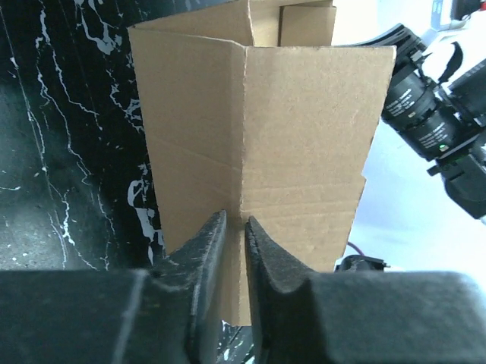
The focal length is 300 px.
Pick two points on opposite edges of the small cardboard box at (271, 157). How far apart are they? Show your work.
Actual span ≈ 12.4 cm
Edges: (154, 176), (370, 141)
Span in pixels = √((370 - 154)² + (176 - 141)²) = 219 px
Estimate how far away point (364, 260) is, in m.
0.489
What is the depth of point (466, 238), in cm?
65.2
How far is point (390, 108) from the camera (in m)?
0.334
